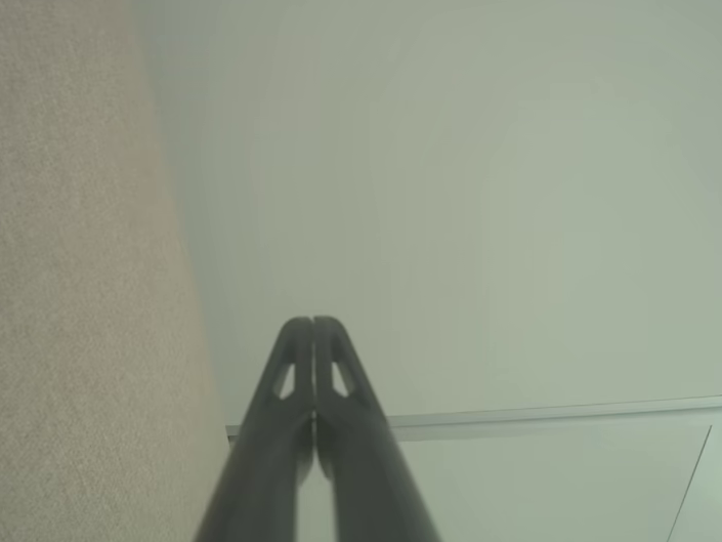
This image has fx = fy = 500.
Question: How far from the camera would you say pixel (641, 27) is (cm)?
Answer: The camera is 71.3 centimetres from pixel (641, 27).

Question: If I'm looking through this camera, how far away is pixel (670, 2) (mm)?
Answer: Estimated at 699 millimetres.

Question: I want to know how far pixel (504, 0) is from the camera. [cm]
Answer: I'd say 70.2 centimetres.

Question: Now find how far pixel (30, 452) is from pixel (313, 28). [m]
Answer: Roughly 0.666 metres in a straight line.

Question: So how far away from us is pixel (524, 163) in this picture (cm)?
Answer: The camera is 79.7 centimetres from pixel (524, 163).

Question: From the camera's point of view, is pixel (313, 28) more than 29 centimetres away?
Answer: yes

